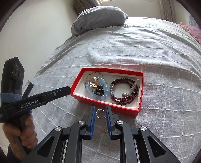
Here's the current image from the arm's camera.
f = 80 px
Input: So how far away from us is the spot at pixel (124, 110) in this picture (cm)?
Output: Maybe 14 centimetres.
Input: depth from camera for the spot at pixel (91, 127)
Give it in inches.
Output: About 3 inches.
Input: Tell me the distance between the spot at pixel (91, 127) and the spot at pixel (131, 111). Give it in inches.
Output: Just about 3 inches.
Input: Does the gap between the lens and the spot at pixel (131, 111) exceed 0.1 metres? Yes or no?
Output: Yes.
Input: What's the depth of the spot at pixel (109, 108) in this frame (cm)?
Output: Looks like 11 centimetres.
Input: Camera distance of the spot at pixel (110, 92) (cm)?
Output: 17 centimetres from the camera.
